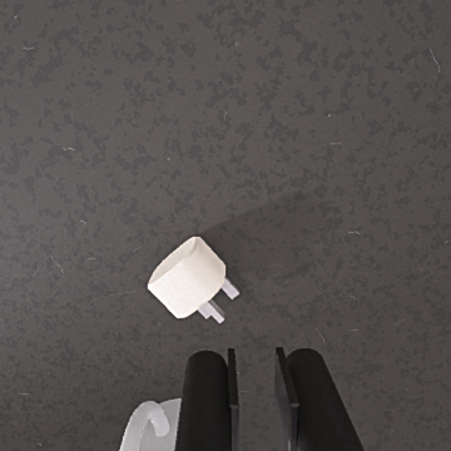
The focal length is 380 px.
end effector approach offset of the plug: 0.09 m.
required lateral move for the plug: Left.
